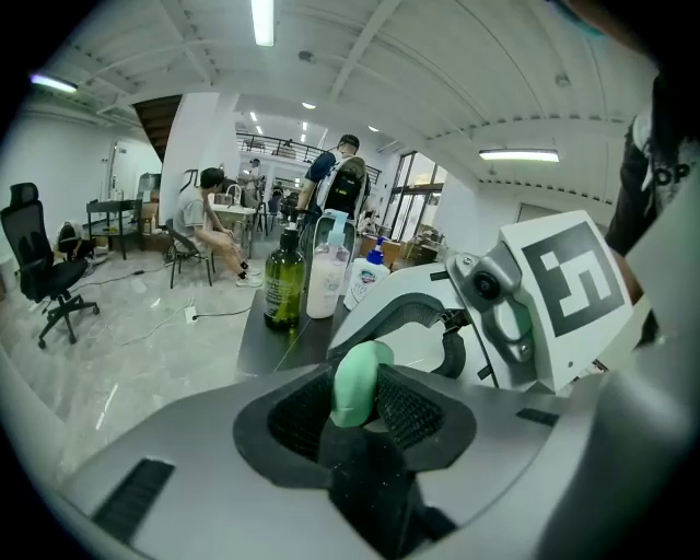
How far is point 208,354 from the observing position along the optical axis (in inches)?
33.32

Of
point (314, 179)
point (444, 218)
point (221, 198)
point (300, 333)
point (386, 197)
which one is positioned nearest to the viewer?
point (300, 333)

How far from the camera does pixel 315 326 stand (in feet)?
0.958

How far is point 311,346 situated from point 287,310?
68mm

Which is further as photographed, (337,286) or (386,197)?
(386,197)

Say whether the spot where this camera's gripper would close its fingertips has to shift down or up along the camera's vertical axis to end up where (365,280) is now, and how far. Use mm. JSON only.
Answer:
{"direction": "up", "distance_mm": 59}

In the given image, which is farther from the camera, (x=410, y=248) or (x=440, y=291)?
(x=410, y=248)

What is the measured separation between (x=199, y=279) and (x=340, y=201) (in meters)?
1.785

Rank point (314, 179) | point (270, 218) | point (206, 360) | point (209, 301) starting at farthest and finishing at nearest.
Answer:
1. point (270, 218)
2. point (209, 301)
3. point (314, 179)
4. point (206, 360)

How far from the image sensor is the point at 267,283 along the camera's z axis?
8.91 inches

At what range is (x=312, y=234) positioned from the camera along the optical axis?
126.8 cm

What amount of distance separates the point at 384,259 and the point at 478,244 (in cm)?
251.9

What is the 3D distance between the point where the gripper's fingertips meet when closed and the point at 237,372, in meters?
0.172

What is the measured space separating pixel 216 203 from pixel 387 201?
6.681 meters

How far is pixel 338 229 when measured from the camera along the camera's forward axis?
257 mm

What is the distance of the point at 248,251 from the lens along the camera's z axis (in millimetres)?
2367

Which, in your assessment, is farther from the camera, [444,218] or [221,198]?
[444,218]

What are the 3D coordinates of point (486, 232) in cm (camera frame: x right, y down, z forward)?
(309.9, -119.1, 317.8)

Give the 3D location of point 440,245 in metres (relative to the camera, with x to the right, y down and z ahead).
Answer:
(2.150, -0.936, 3.785)

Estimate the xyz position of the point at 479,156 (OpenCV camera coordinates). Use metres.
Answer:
(2.365, -2.375, 2.200)

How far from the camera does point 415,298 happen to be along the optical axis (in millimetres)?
119

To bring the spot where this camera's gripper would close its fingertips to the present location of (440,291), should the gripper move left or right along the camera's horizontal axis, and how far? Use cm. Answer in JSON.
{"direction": "right", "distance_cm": 5.5}

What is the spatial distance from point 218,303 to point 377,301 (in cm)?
174.2

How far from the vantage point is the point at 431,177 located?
196.11 inches

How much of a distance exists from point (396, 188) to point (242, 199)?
6.147 metres

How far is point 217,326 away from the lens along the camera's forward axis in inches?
42.18

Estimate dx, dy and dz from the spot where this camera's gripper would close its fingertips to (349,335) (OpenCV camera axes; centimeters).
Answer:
(-1.1, -1.3, 1.4)
